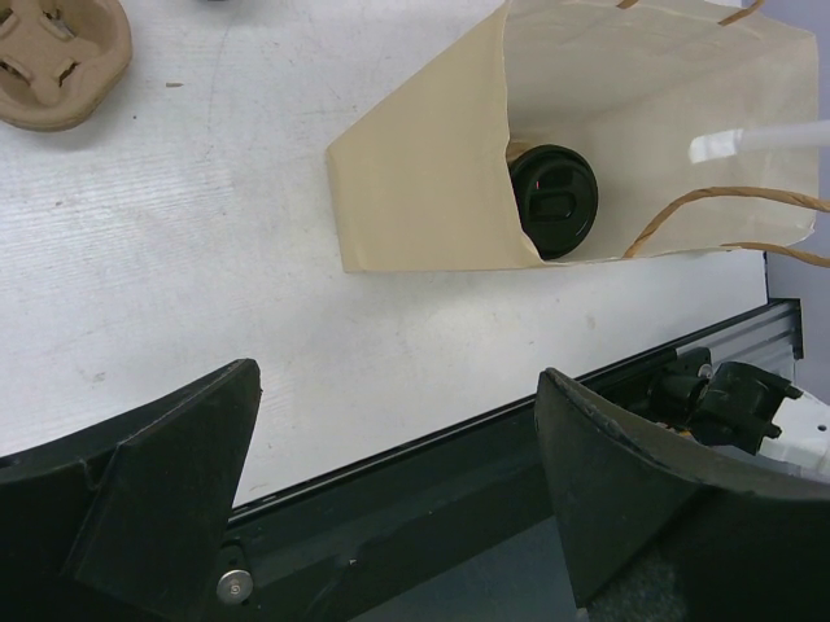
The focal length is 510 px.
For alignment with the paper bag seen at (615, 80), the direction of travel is right.
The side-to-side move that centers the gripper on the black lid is eleven centimetres to the right.
